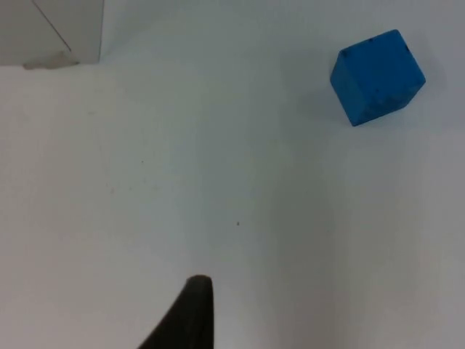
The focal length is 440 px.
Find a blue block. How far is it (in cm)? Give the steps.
Pixel: (378, 76)
Opposite edges: (337, 96), (414, 57)
Span in the image = sqrt((414 - 337)^2 + (96 - 57)^2) = 86 px
Physical span: about 6.8 cm
Distance = focal length * physical span / span in the image = 440 * 6.8 / 86 = 34.8 cm
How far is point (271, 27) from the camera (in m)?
0.416
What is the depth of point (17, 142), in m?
0.402
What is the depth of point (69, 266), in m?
0.370
